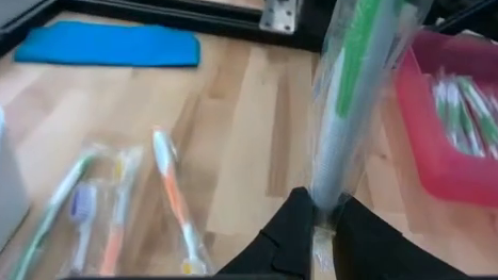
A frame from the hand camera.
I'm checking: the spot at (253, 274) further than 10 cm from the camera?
nope
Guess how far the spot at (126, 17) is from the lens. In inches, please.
20.2 in or so.
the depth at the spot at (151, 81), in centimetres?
Looks like 41.5 cm.
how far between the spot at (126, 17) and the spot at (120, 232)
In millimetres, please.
The distance is about 354 mm.
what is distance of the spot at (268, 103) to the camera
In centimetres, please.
Looks like 40.4 cm.
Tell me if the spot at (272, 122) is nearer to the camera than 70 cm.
yep
